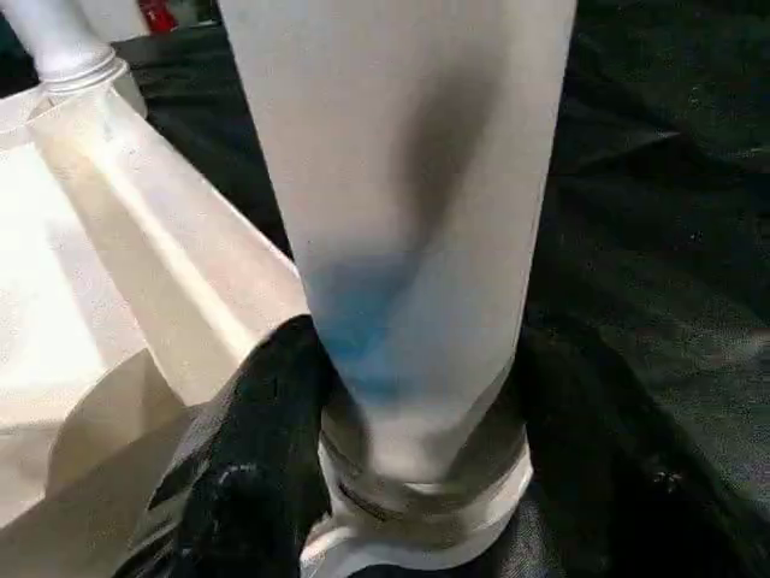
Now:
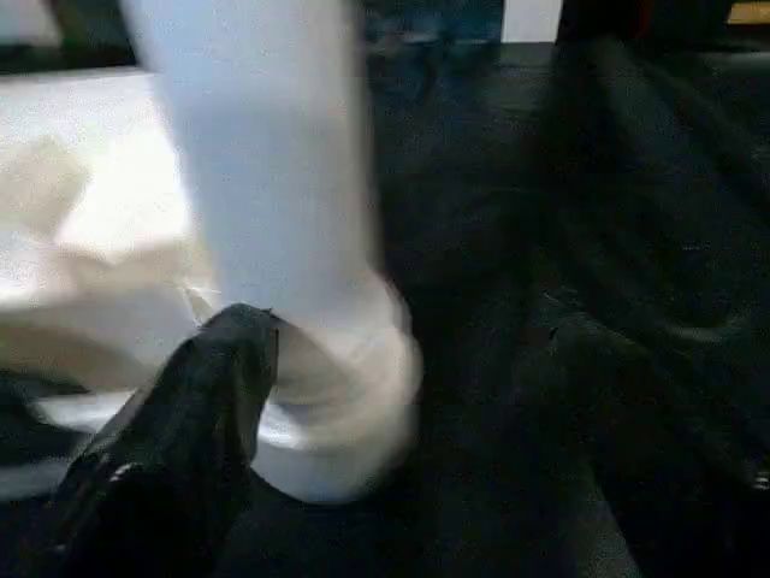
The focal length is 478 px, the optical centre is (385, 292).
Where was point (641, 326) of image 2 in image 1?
[711, 364]
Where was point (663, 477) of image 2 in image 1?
on the gripper
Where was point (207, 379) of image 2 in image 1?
on the gripper
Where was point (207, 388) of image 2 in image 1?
on the gripper
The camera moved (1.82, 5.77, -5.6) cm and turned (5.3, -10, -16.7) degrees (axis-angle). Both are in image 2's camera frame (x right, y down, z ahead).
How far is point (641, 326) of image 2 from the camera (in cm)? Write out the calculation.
Match in image 1: (711, 364)
Lens distortion: small
Corrected for the turn = (711, 364) rotated by (-5.3, 10, 16.7) degrees = (813, 546)
Shift in y = 546 - 326 = 220 px
Pixels from centre = 546 - 292 = 254 px
Depth = (focal length * move down - pixels from centre * move ahead) / shift = (478 * 5.77 - 254 * (-5.6)) / 220 = (2758.06 - (-1422.4)) / 220 = 4180.46 / 220 = 19.0 cm
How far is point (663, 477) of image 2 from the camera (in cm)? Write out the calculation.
Match in image 1: it moves with the camera, so can't triangulate
Depth by eye ≈ 6.6 cm
